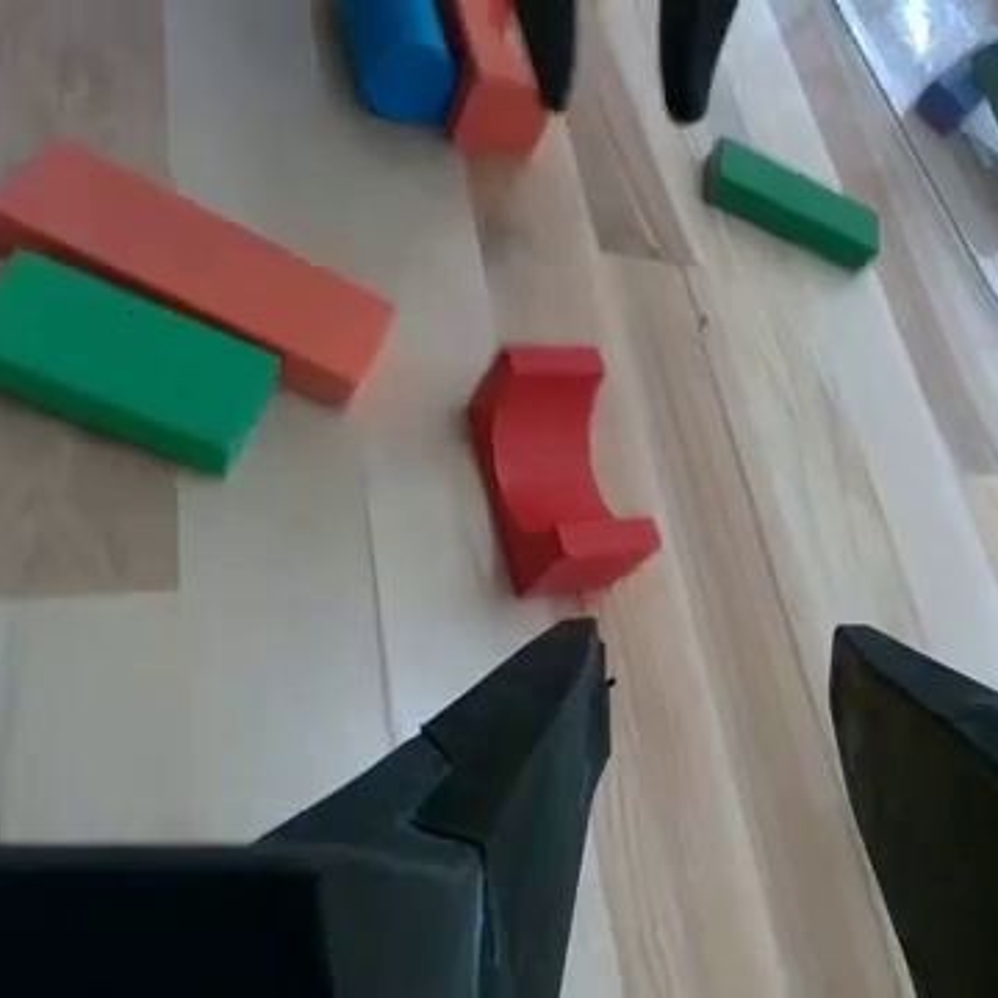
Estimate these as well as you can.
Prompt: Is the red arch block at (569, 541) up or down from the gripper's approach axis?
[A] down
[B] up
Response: [A] down

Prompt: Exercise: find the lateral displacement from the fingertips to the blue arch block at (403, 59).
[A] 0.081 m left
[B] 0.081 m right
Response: [A] 0.081 m left

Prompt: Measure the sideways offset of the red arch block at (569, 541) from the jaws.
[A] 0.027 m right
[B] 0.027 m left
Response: [B] 0.027 m left

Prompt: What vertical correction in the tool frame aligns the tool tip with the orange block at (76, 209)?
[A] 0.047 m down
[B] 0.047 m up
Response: [B] 0.047 m up

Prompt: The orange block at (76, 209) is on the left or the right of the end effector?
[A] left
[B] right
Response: [A] left

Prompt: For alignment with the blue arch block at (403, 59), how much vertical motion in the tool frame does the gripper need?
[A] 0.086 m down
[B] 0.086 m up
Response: [B] 0.086 m up

